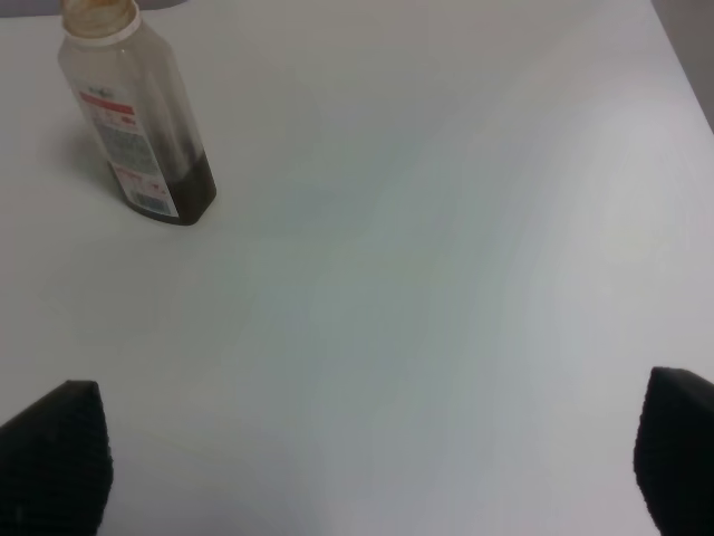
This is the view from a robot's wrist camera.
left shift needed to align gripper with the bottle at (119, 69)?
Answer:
Yes
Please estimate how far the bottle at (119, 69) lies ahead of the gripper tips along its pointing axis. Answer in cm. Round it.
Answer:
26 centimeters
